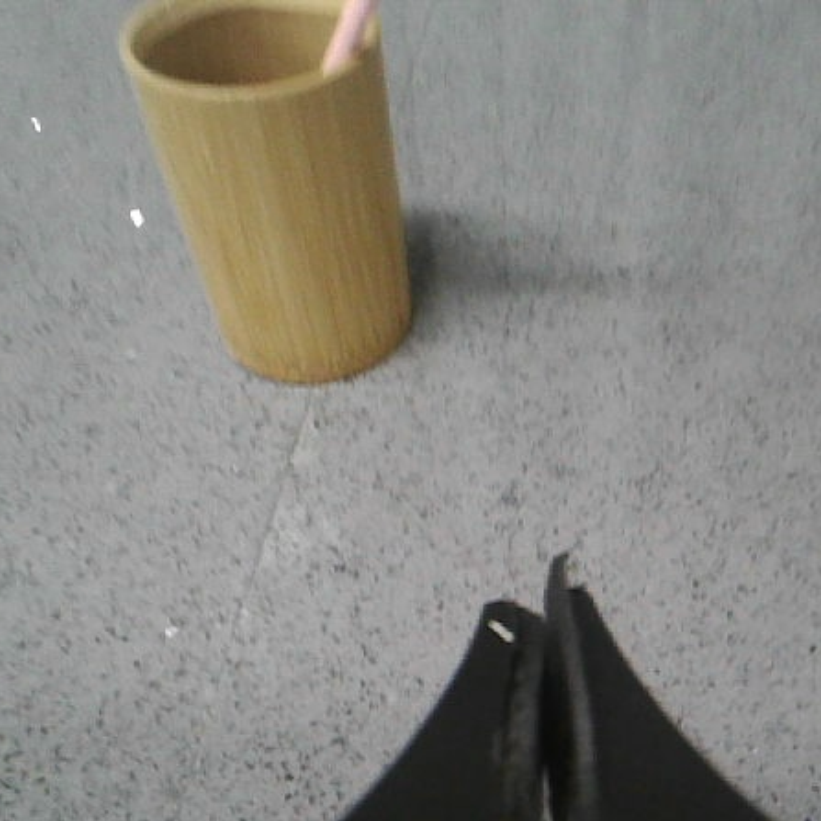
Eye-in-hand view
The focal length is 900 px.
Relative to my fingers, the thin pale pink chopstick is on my left.
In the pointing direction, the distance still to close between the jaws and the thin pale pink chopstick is 20 cm.
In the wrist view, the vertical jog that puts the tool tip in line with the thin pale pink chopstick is 8 cm up.
